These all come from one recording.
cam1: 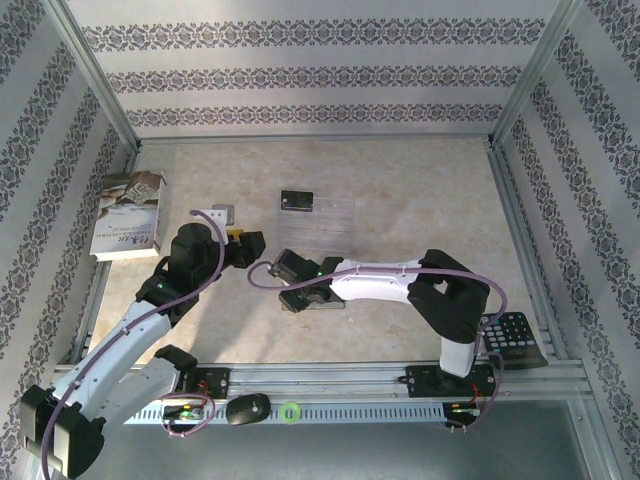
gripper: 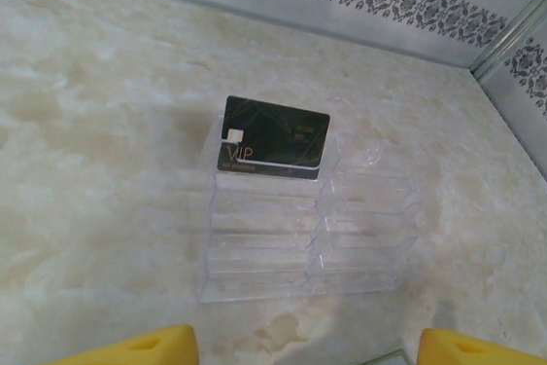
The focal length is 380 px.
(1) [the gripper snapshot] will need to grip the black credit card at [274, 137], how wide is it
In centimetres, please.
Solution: ~5.2cm
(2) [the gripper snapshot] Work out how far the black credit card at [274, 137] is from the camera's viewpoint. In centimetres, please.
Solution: ~28.7cm
